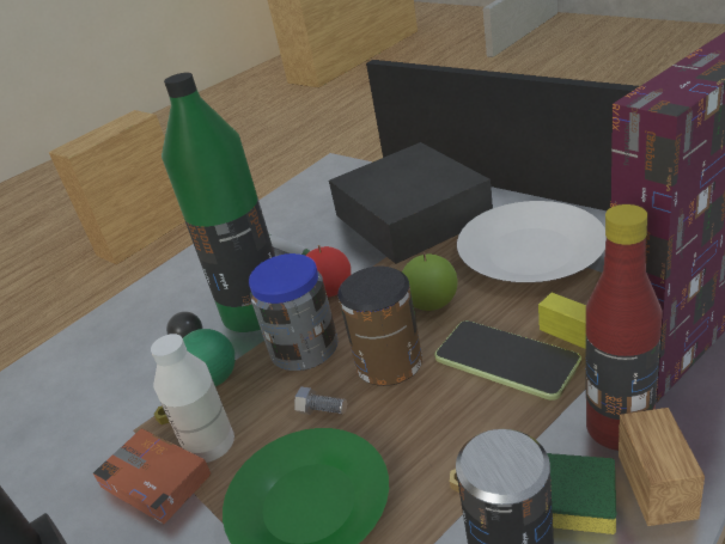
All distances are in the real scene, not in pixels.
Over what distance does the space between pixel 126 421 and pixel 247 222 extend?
25.5cm

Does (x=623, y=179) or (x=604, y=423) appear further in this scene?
(x=604, y=423)

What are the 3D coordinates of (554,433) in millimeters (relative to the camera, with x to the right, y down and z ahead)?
(181, 152, 670)

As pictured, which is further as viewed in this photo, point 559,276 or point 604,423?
point 559,276

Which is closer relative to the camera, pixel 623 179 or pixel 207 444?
pixel 623 179

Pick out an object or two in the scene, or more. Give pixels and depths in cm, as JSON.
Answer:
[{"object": "bottle", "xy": [621, 329], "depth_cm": 56.3}, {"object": "can", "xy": [381, 325], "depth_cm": 71.0}, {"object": "box", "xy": [152, 475], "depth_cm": 68.7}]

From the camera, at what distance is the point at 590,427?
65.4 cm

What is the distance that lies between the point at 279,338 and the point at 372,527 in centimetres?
24.5

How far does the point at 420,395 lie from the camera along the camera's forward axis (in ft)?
2.43

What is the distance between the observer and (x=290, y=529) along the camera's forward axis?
0.63 metres

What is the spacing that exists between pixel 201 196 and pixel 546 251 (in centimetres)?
43.0

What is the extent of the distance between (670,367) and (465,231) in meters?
0.34

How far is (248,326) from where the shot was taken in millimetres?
878

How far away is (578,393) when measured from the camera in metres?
0.70

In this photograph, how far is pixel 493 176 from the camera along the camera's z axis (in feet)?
4.10

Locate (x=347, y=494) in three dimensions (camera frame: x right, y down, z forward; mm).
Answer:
(-14, 202, 651)

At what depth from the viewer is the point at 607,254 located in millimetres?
551

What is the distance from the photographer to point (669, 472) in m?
0.55
